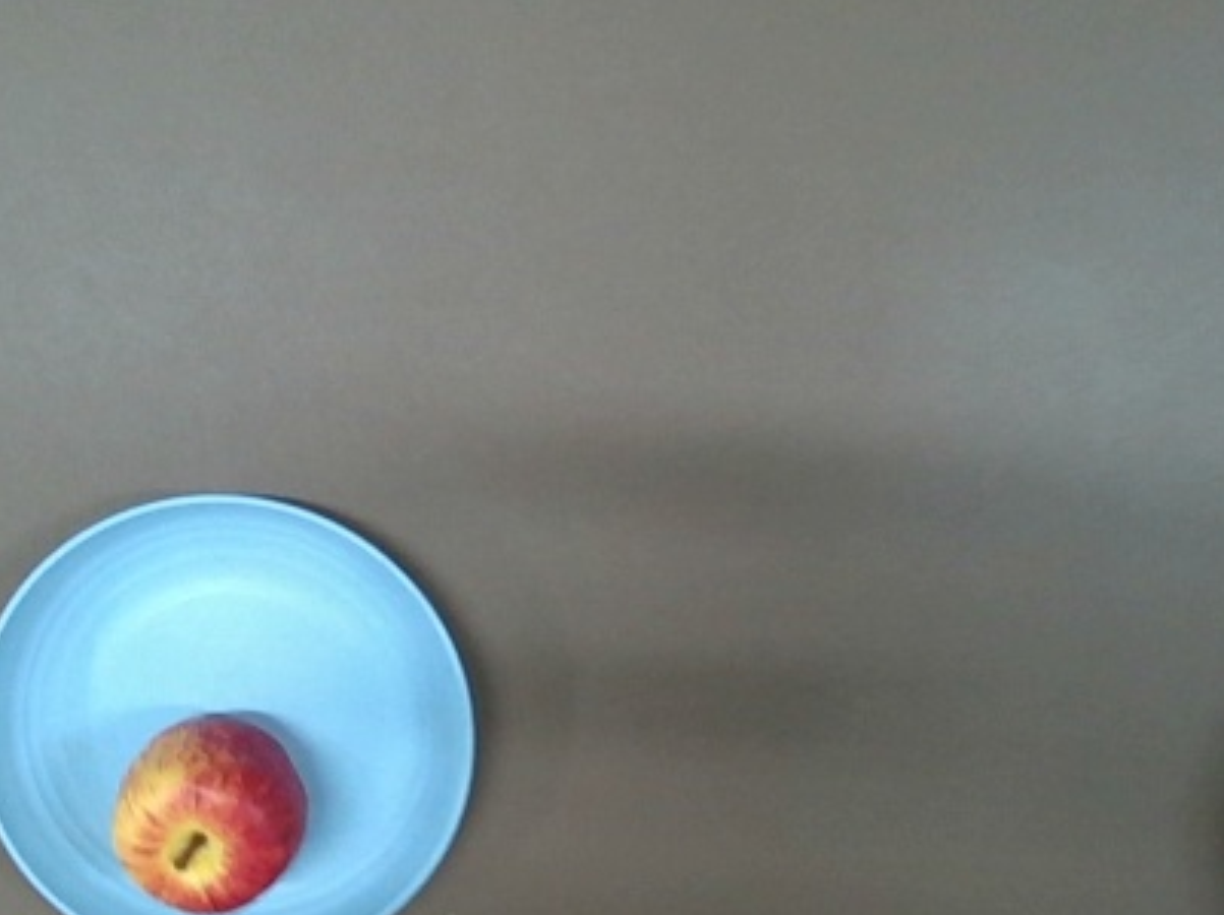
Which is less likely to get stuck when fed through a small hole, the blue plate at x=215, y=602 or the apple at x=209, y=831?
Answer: The apple
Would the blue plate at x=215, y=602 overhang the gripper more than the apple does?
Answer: Yes
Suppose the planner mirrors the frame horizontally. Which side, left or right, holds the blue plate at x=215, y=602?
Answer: Right
